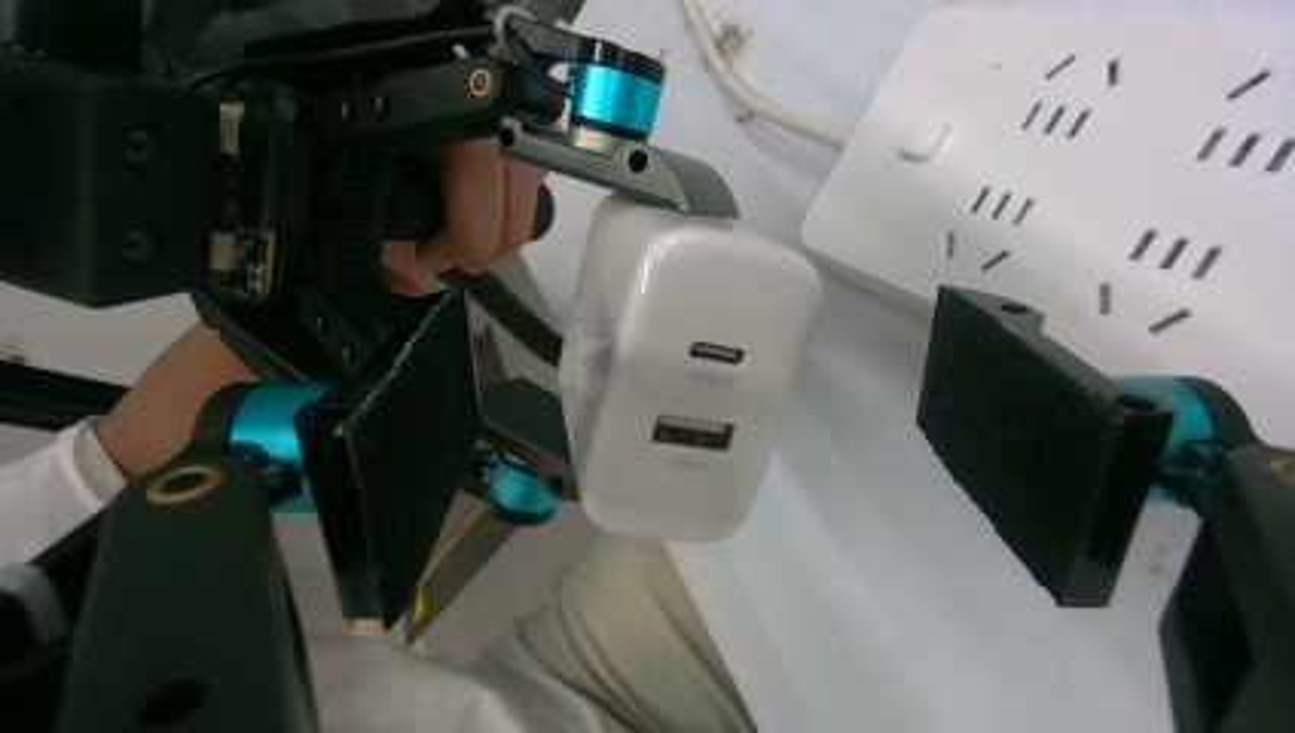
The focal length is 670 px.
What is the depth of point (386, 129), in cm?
13.6
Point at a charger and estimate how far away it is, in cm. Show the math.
Position in the image: (688, 380)
Opposite edges: (638, 532), (716, 221)
Size in the image = √((716 − 638)² + (532 − 221)²) = 321 px
Physical size ≈ 5.0 cm
Distance from the camera = focal length × physical size / size in the image = 670 × 5.0 / 321 = 10.4 cm
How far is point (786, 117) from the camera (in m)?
0.271
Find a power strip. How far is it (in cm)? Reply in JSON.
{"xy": [1101, 169], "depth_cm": 16.2}
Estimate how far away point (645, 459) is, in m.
0.102
